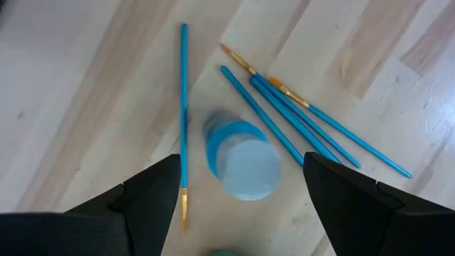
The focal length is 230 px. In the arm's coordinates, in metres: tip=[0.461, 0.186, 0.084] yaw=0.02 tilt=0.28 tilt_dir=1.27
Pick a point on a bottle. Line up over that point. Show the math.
Bottle: pixel (244, 160)
Where the gripper would land: (248, 165)
Gap right in the picture ≈ -0.005 m
Gap up in the picture ≈ 0.006 m
Picture right, in the arm's axes = (cos(yaw), sin(yaw)) = (cos(0.02), sin(0.02)) = (1.000, 0.020)
Picture up, in the arm's axes = (-sin(yaw), cos(yaw)) = (-0.020, 1.000)
Move = gap right × picture right + gap up × picture up = -0.005 × (1.000, 0.020) + 0.006 × (-0.020, 1.000) = (-0.005, 0.006) m
Goal = tip + move = (0.461, 0.186) + (-0.005, 0.006) = (0.456, 0.192) m
Distance to move = √((-0.005)² + 0.006²) = 0.008 m
Lined up before the move (within 0.02 m)? 0.008 < 0.02, so yes
